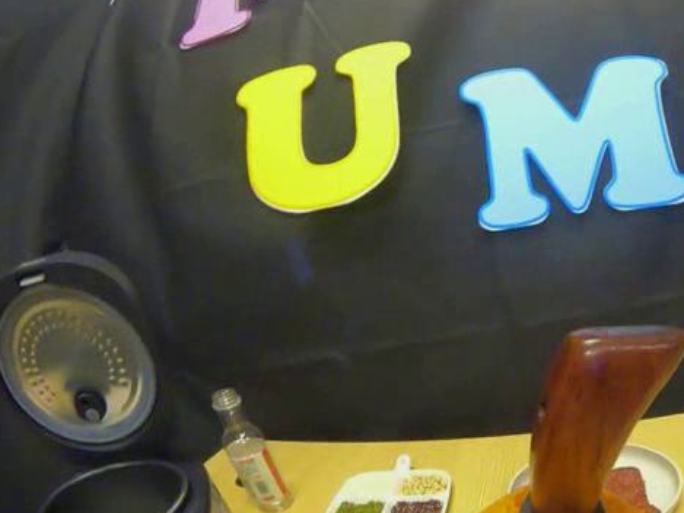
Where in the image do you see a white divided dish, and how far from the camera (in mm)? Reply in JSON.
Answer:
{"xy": [387, 506], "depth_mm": 514}

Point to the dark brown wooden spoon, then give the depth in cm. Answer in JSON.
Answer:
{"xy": [591, 416], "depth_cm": 8.1}

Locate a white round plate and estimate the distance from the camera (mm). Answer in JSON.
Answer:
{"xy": [657, 475], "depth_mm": 395}

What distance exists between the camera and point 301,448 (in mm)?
776

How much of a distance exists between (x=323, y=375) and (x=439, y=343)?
0.745 ft

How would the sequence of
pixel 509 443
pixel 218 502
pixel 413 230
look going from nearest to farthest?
pixel 218 502
pixel 509 443
pixel 413 230

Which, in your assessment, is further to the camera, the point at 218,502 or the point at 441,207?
the point at 441,207

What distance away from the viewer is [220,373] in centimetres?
89.5

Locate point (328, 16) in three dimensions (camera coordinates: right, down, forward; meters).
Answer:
(-0.084, -0.517, 0.820)

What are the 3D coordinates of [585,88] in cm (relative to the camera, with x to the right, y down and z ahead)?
(38.0, -33.9, 67.6)

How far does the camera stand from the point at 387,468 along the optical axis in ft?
2.072

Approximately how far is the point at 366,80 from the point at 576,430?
80.2cm

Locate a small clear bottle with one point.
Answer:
(251,470)

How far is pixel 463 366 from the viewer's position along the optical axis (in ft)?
2.469

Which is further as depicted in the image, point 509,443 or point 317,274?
point 317,274

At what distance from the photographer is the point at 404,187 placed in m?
0.773

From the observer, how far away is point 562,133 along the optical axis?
690mm

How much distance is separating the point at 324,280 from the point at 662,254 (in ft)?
1.901

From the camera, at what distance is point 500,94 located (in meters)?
0.723

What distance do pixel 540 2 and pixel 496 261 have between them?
1.824 ft

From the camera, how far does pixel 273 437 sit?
87.3 cm
